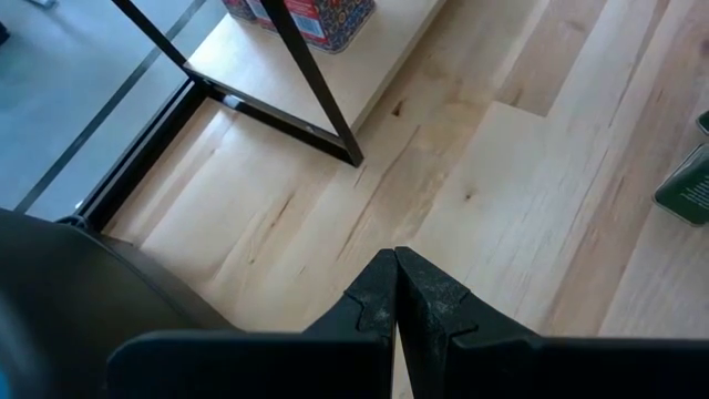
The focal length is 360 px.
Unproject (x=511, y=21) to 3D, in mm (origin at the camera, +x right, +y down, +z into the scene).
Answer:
(143, -167, 328)

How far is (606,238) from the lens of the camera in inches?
9.57

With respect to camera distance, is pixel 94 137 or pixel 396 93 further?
pixel 94 137

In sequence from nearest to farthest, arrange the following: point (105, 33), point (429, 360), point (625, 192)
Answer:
point (429, 360)
point (625, 192)
point (105, 33)

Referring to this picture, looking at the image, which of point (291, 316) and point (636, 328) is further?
point (291, 316)

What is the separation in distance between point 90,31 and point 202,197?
2384mm

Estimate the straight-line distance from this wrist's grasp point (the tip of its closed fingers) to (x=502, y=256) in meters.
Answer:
0.174

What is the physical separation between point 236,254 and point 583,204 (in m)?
0.274

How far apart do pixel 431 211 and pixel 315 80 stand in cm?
13.4

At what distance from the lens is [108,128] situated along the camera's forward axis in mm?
1675

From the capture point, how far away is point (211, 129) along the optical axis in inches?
14.49

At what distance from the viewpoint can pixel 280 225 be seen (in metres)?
0.307

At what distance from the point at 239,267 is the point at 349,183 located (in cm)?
11.7

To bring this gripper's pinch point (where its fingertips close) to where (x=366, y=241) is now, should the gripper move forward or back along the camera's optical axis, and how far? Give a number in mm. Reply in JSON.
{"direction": "forward", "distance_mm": 174}

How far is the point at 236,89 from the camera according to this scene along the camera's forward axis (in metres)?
0.317

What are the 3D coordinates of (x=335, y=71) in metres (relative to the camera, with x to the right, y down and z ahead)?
(-0.018, -0.108, 0.296)

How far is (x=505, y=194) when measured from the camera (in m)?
0.271

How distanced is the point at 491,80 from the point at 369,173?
0.441 feet

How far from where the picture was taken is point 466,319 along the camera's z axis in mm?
63

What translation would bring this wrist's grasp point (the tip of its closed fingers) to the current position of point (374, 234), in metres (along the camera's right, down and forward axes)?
(0.004, 0.006, 0.175)

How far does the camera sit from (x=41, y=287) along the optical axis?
165mm

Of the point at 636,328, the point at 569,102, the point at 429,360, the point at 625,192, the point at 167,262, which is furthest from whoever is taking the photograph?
the point at 167,262

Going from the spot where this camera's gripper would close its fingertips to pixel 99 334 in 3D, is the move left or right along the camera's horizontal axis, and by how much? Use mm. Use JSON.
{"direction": "left", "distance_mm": 125}

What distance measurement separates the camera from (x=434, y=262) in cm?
26.5

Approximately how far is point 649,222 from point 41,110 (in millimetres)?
2507

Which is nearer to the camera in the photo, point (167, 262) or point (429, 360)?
point (429, 360)

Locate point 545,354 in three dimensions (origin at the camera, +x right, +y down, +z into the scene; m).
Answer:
(0.018, 0.014, 0.034)
